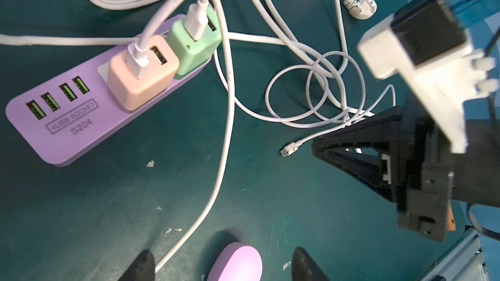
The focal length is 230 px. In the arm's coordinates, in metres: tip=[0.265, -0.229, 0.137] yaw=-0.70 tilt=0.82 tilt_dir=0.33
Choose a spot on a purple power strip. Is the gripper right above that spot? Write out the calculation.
Purple power strip: pixel (62, 134)
Spot straight below the gripper: (154, 212)
Gap right in the image ≈ -0.070 m
Gap up in the image ≈ 0.056 m
Image right, in the arm's axes = (cos(yaw), sin(yaw)) = (cos(-0.70), sin(-0.70)) = (0.765, -0.644)
Image up, in the arm's axes = (-sin(yaw), cos(yaw)) = (0.644, 0.765)
Move = gap right · image right + gap up · image up = -0.070 · (0.765, -0.644) + 0.056 · (0.644, 0.765) = (-0.017, 0.088) m
New position = tip + move = (0.265, -0.229) + (-0.017, 0.088) = (0.248, -0.141) m
Distance to move = √((-0.017)² + 0.088²) = 0.090 m
Lined up (within 0.02 m)? 0.090 ≥ 0.02, so no
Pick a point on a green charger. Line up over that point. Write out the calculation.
Green charger: pixel (194, 52)
Spot straight below the gripper: (154, 212)
Gap right in the image ≈ 0.004 m
Gap up in the image ≈ 0.108 m
Image right, in the arm's axes = (cos(yaw), sin(yaw)) = (cos(-0.70), sin(-0.70)) = (0.765, -0.644)
Image up, in the arm's axes = (-sin(yaw), cos(yaw)) = (0.644, 0.765)
Move = gap right · image right + gap up · image up = 0.004 · (0.765, -0.644) + 0.108 · (0.644, 0.765) = (0.073, 0.080) m
New position = tip + move = (0.265, -0.229) + (0.073, 0.080) = (0.338, -0.149) m
Distance to move = √(0.073² + 0.080²) = 0.108 m
Lined up before moving (within 0.02 m)? 0.108 ≥ 0.02, so no
